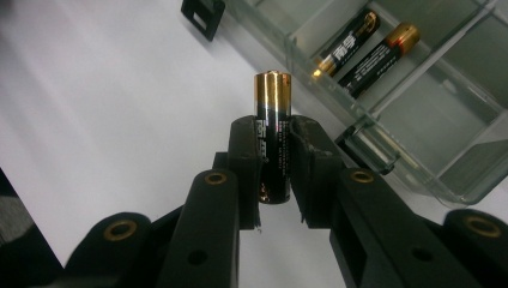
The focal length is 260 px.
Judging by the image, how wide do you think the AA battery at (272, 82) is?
10 millimeters.
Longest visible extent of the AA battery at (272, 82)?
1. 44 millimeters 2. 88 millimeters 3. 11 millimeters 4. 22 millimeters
1.
